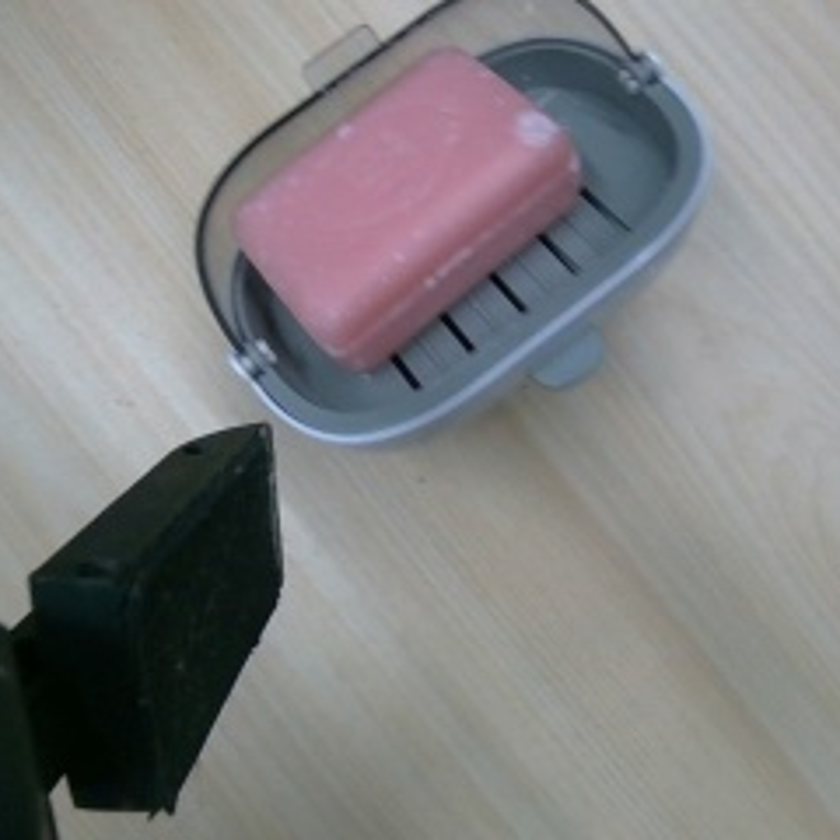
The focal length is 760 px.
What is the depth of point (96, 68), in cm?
23.5
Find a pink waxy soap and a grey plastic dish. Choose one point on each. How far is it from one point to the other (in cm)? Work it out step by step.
Pink waxy soap: at (397, 211), depth ≈ 17.8 cm
Grey plastic dish: at (526, 330), depth ≈ 18.6 cm
Gap across the image ≈ 4.1 cm
Depth gap = 18.6 − 17.8 = 0.8 cm
Straight-line distance = √(gap across the image² + depth gap²) = √(4.1² + 0.8²) = 4.2 cm
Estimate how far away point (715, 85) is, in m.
0.24
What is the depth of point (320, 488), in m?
0.23
